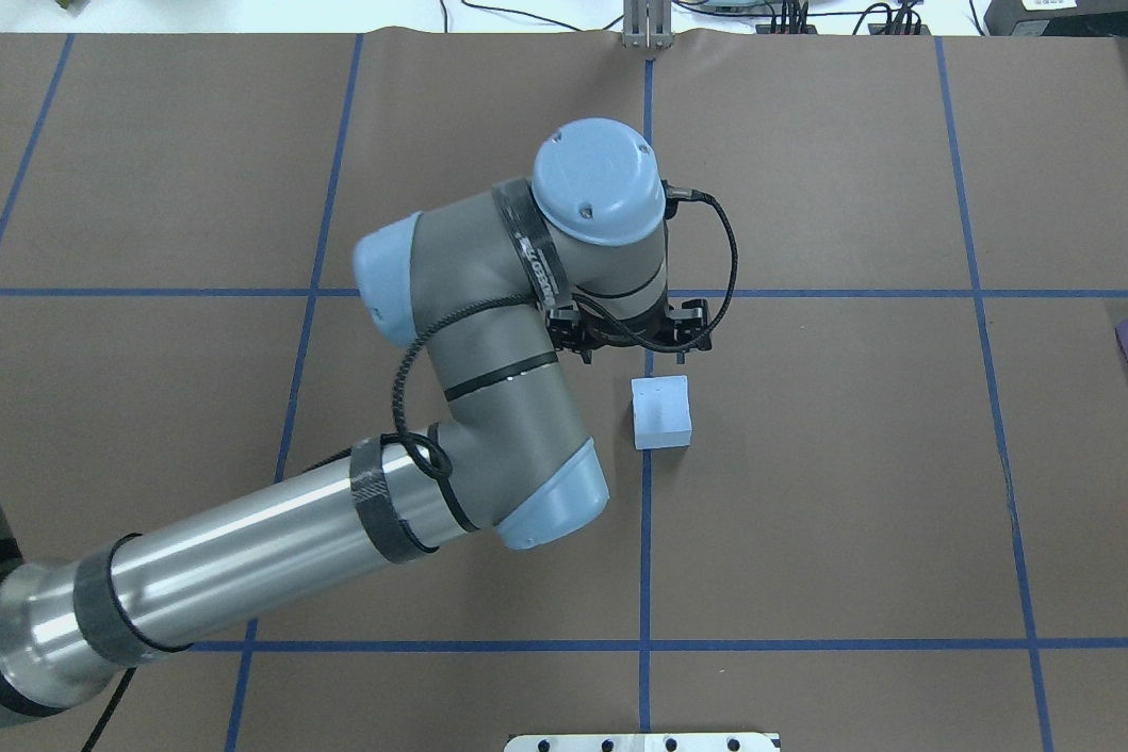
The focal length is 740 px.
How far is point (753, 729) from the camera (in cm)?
72.0
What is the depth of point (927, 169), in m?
0.973
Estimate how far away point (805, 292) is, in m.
0.900
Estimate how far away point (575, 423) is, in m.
0.467
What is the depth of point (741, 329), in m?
0.889
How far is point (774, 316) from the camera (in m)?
0.892
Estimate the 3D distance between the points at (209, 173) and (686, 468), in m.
0.714
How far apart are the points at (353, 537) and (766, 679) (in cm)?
46.8
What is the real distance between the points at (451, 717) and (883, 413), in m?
0.559
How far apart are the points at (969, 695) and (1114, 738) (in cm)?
14.5
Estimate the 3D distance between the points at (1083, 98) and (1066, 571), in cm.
64.3
